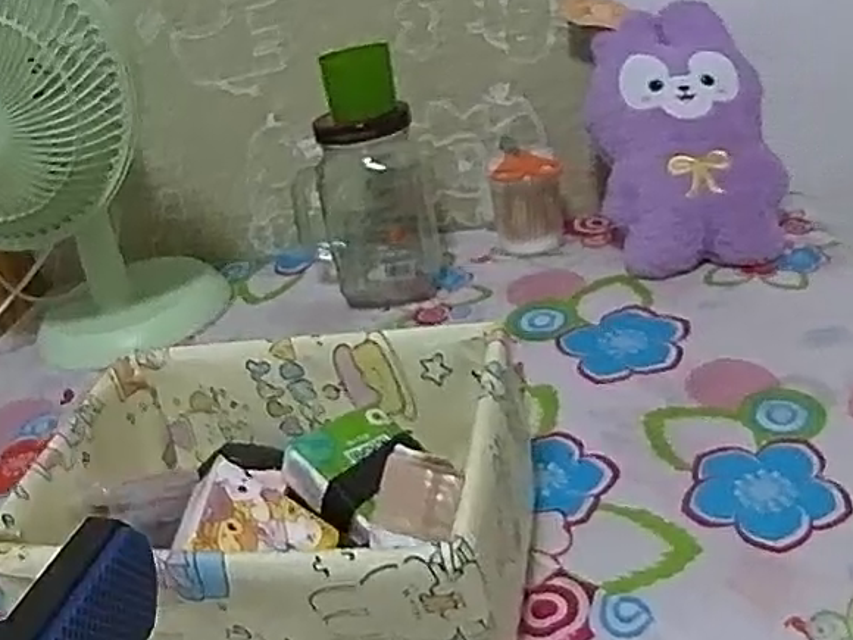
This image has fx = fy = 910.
**Measured side to side, is the purple plush bunny larger than 86 millimetres? Return JSON.**
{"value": true}

